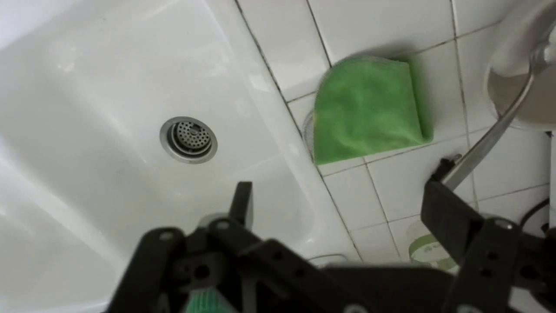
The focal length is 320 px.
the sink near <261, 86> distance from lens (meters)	0.33
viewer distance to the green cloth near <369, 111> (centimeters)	31
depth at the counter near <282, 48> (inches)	12
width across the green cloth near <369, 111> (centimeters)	11
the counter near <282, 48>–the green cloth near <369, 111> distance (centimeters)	10
